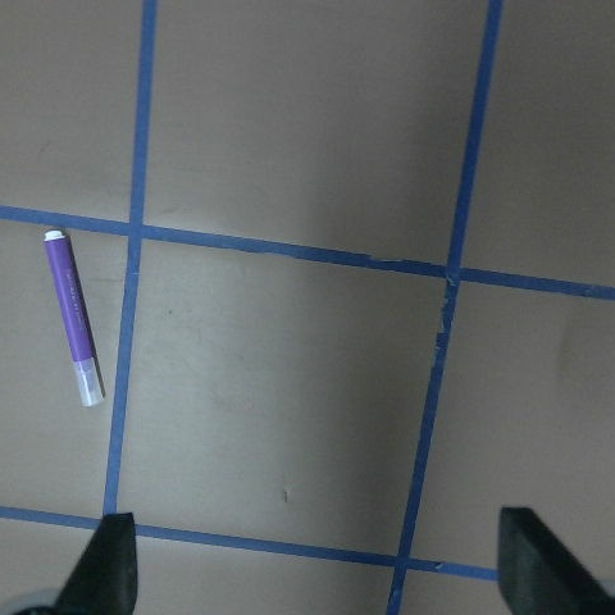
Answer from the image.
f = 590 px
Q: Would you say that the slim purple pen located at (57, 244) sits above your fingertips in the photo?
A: Yes
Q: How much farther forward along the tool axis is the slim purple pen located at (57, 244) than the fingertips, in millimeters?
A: 281 mm
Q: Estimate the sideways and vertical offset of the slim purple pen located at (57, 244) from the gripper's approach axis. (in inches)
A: Left 6.6 in, then up 2.9 in
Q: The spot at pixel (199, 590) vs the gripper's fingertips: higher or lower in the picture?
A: Lower
